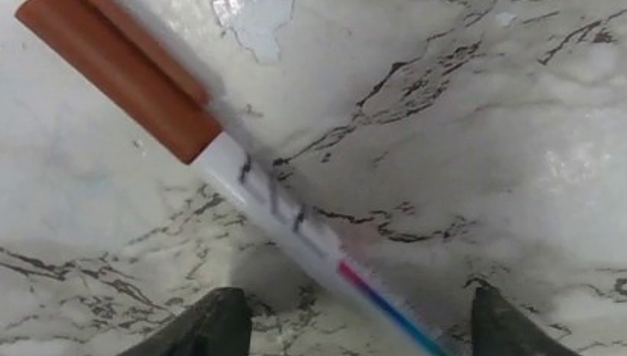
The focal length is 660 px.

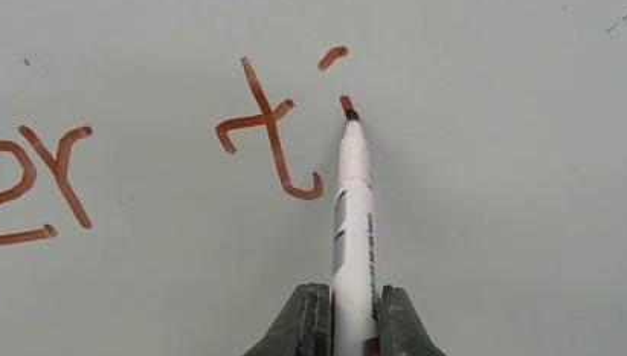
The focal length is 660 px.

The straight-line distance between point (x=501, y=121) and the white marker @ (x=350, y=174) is 2.2 in.
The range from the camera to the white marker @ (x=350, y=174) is 6.5 in.
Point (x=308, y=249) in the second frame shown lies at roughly 8.2 in from the camera.
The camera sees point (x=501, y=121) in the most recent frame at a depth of 7.7 in.
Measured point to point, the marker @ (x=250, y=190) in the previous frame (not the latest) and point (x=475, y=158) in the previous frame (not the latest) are 1.9 in apart.
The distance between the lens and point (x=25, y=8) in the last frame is 6.9 in.
